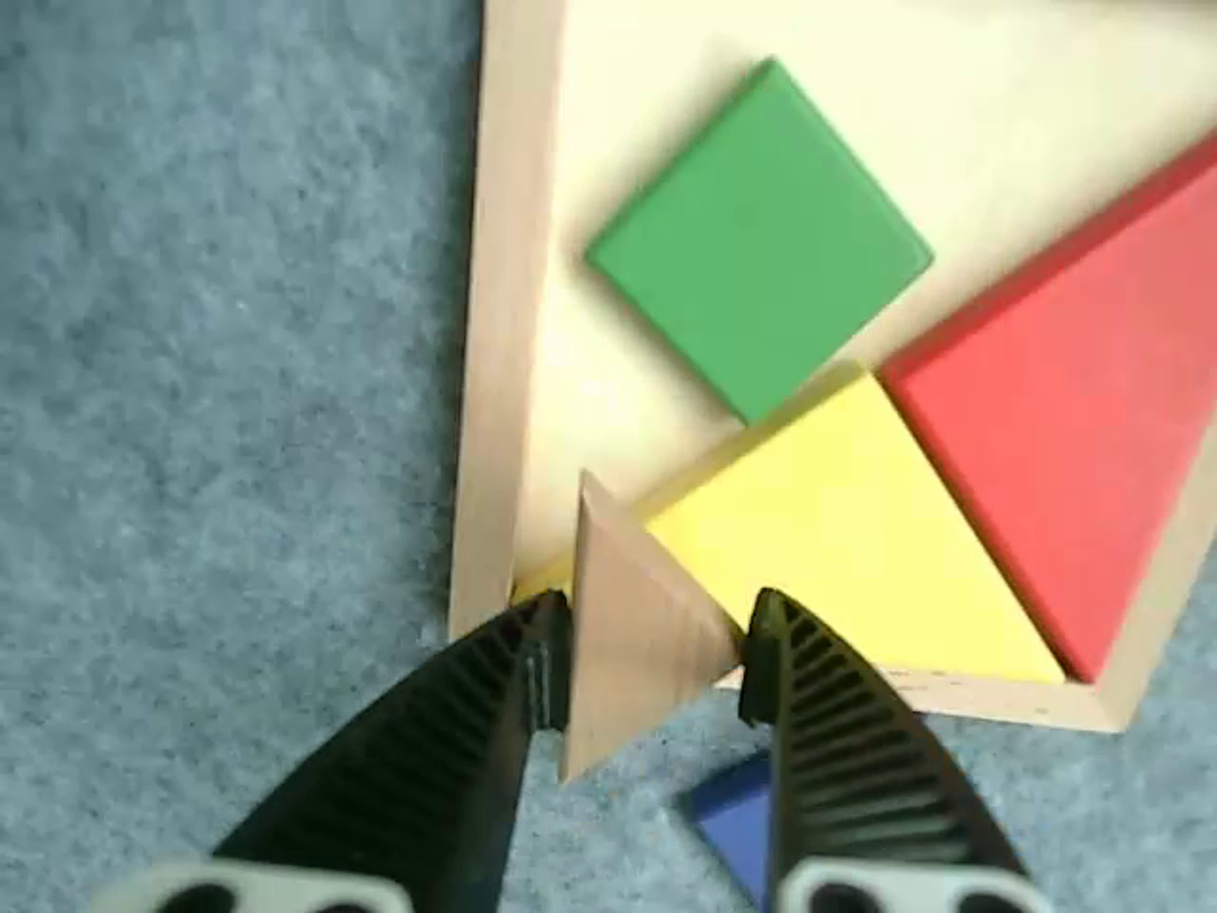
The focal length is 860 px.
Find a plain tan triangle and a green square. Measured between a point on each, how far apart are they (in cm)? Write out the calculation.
Plain tan triangle: at (637, 617), depth ≈ 11.3 cm
Green square: at (761, 236), depth ≈ 11.8 cm
Gap across the image ≈ 5.4 cm
Depth gap = 11.8 − 11.3 = 0.5 cm
Straight-line distance = √(gap across the image² + depth gap²) = √(5.4² + 0.5²) = 5.4 cm
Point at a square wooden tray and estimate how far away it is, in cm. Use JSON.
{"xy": [499, 324], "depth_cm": 12.4}
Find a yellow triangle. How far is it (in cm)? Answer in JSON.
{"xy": [847, 543], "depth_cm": 13.6}
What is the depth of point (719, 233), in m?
0.118
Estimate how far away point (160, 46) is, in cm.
11.7
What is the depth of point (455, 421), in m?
0.138
